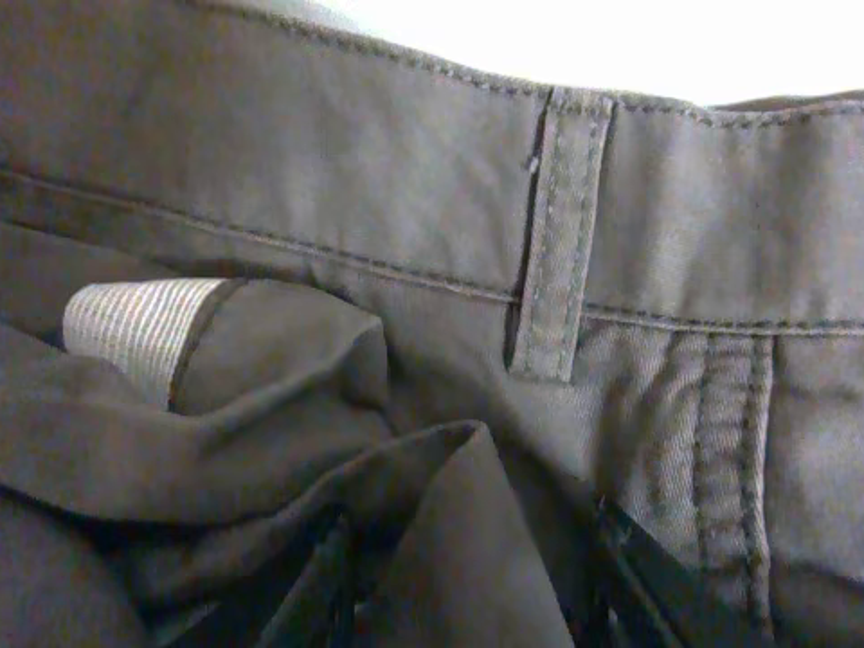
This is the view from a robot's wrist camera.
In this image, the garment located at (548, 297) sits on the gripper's right.
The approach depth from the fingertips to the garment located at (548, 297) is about 0.028 meters.
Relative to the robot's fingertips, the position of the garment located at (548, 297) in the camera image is higher.
